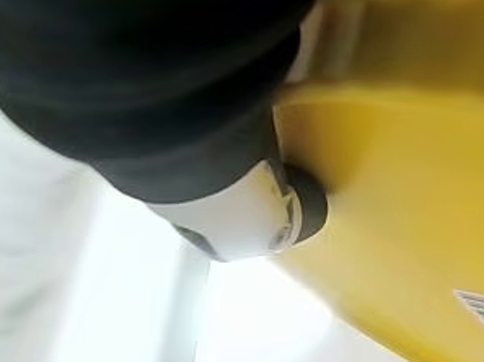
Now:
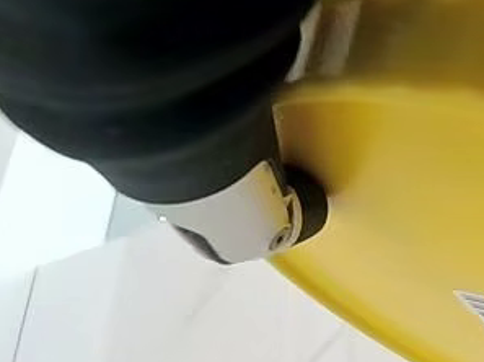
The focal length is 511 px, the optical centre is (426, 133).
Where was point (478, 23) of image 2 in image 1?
moved
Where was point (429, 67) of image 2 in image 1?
moved
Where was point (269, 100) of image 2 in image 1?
on the gripper
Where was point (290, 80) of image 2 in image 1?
on the gripper
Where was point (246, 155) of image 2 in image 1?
on the gripper
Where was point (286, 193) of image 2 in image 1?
on the gripper
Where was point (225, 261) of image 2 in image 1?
on the gripper
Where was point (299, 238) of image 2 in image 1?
on the gripper
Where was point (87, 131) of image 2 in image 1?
on the gripper
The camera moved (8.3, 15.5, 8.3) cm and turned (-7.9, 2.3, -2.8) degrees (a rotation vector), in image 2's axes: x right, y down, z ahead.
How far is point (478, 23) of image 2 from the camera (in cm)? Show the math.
Match in image 1: it moved, so can't triangulate
Depth by eye ≈ 6.2 cm
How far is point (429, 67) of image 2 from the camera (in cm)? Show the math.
Match in image 1: it moved, so can't triangulate
Depth by eye ≈ 6.4 cm
